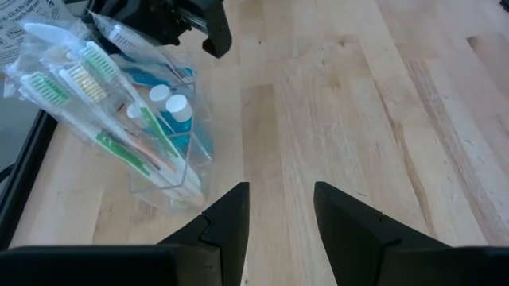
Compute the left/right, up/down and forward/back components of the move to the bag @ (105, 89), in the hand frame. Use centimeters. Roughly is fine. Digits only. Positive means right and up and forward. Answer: [-14, 3, 12]
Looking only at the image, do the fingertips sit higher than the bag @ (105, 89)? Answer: no
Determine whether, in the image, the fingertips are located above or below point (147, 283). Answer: above
